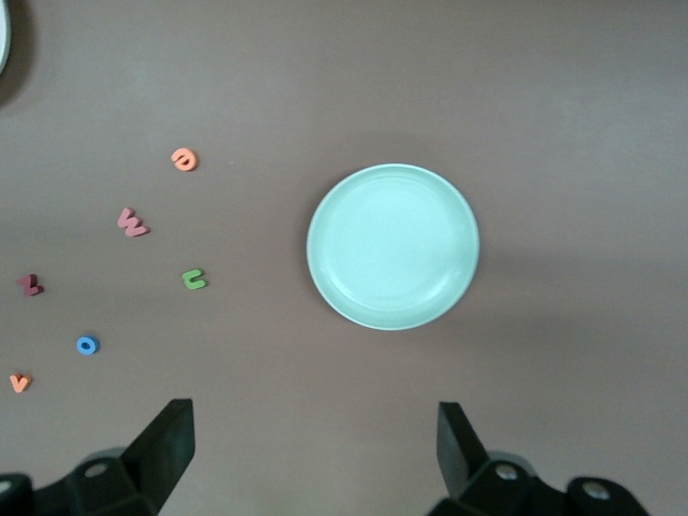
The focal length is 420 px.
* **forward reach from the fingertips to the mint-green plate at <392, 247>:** 0.345 meters
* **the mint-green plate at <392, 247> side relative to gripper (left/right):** right
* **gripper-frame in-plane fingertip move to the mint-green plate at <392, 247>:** 0.070 meters to the right, then 0.034 meters up
